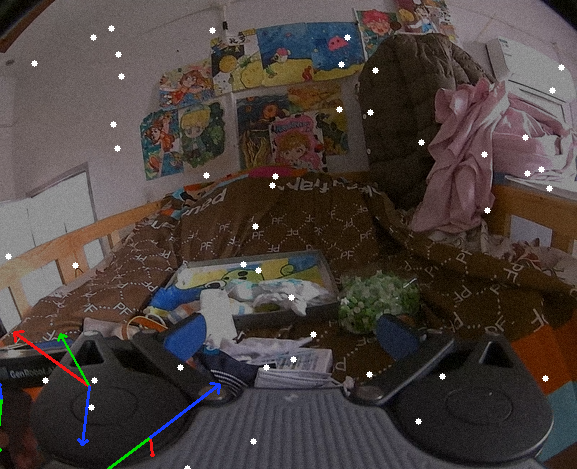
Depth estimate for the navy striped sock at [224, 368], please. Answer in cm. 30.2 cm
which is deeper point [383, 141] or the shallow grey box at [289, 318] point [383, 141]
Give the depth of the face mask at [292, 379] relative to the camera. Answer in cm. 27.1 cm
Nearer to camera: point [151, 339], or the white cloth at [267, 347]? point [151, 339]
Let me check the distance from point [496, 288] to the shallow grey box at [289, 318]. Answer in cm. 32.4 cm
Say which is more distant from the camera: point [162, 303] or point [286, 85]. point [286, 85]
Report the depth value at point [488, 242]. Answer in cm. 39.2 cm
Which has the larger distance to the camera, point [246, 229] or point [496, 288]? point [246, 229]
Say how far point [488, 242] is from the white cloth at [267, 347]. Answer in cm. 41.8 cm
